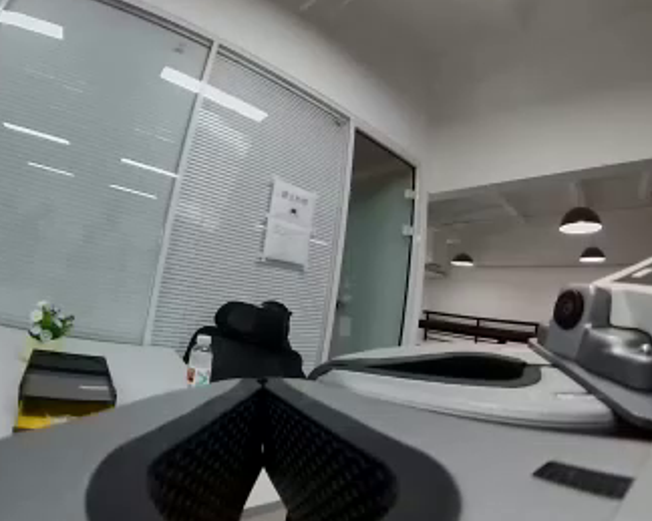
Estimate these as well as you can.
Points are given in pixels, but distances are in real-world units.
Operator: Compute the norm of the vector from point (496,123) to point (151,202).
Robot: Roughly 282.9 cm.
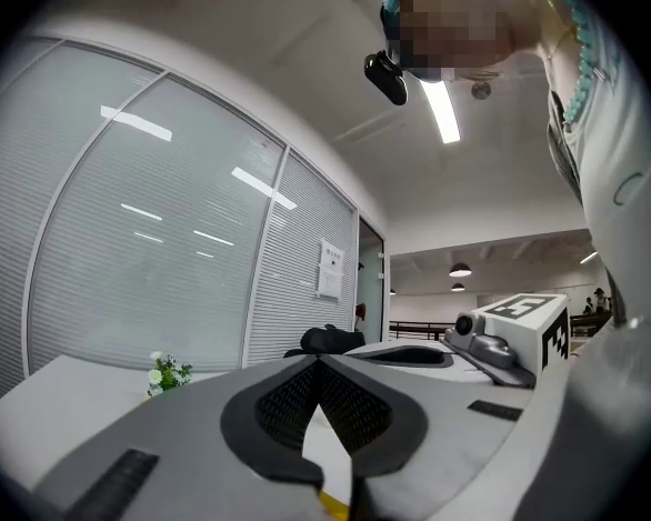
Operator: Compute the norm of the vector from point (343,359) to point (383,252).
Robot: Roughly 271.6 cm.
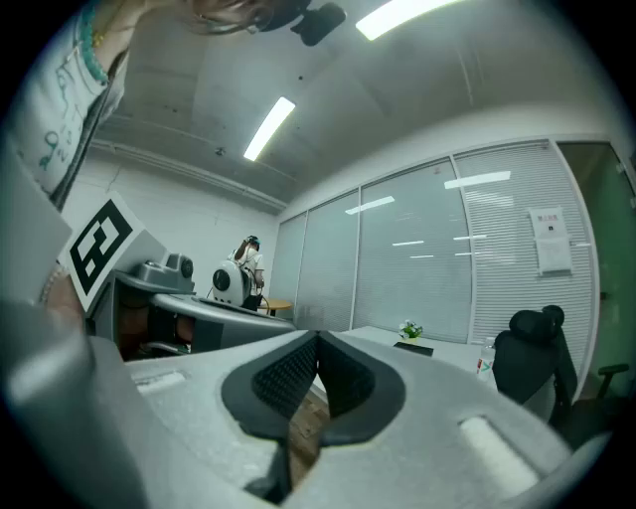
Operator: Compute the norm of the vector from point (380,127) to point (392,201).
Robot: Roughly 139.8 cm.
